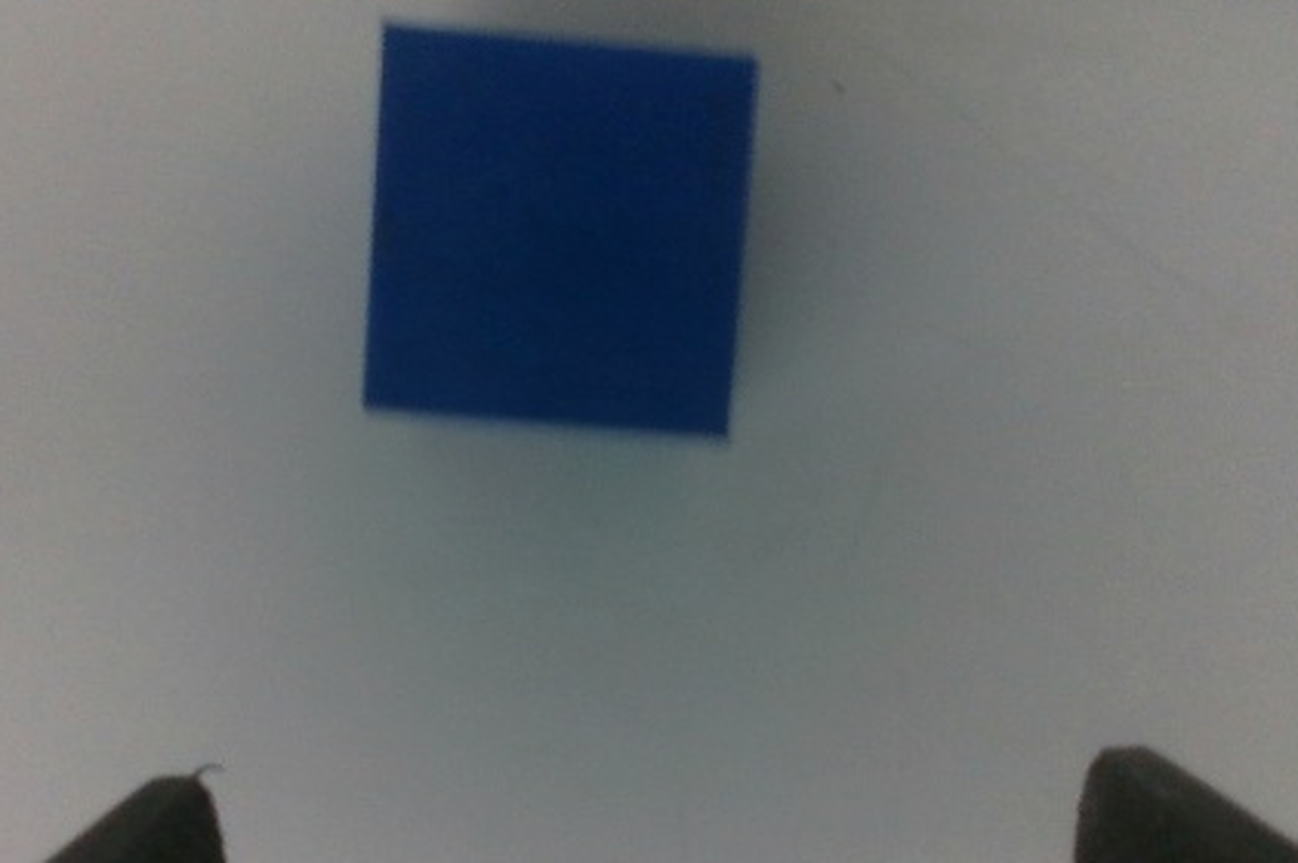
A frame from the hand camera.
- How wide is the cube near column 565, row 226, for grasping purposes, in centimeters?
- 4.8 cm.
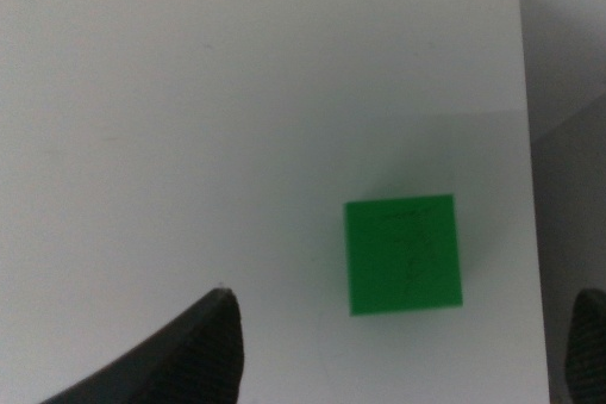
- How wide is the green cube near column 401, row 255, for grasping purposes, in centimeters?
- 4.8 cm.
